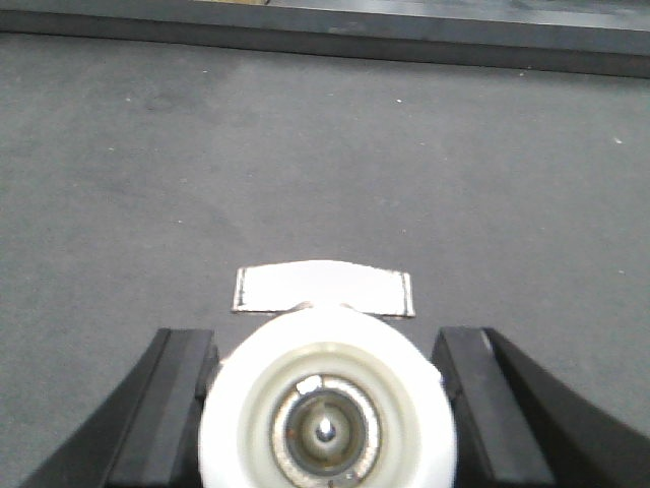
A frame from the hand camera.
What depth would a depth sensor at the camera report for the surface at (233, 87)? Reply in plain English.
The surface at (233, 87) appears at a camera distance of 0.776 m.
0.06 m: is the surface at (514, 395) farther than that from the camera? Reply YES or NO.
YES
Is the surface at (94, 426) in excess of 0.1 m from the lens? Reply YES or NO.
NO
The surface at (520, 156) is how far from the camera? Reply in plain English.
From the lens, the surface at (520, 156) is about 0.674 m away.
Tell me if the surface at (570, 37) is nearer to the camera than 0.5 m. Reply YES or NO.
NO
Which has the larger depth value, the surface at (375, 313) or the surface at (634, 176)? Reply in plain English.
Between the surface at (375, 313) and the surface at (634, 176), the object deeper in the scene is the surface at (634, 176).
